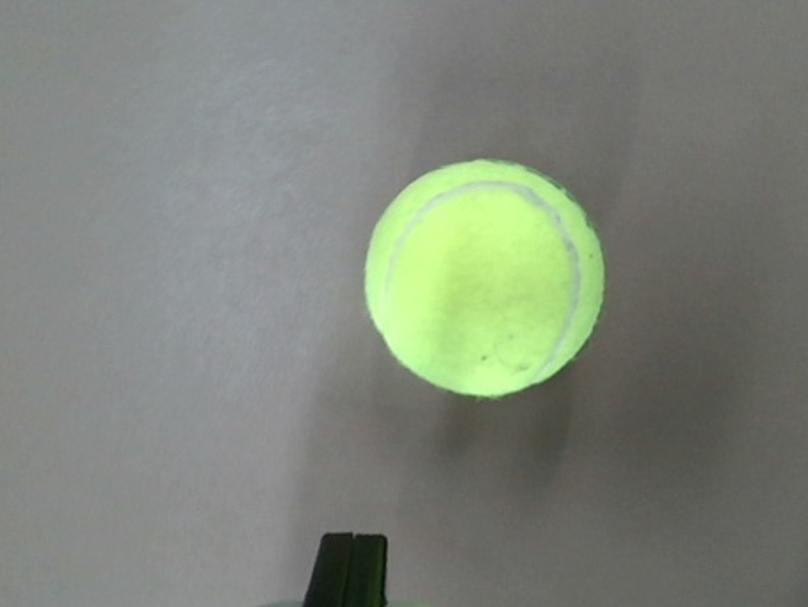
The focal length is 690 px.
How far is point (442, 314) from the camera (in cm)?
18.2
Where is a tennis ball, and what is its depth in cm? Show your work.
Pixel: (483, 258)
Opposite edges: (365, 278), (602, 278)
Span in the image = 602 - 365 = 237 px
Real span ≈ 6.4 cm
Depth = focal length * real span / span in the image = 690 * 6.4 / 237 = 18.6 cm
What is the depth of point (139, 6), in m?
0.218
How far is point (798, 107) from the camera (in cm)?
21.5
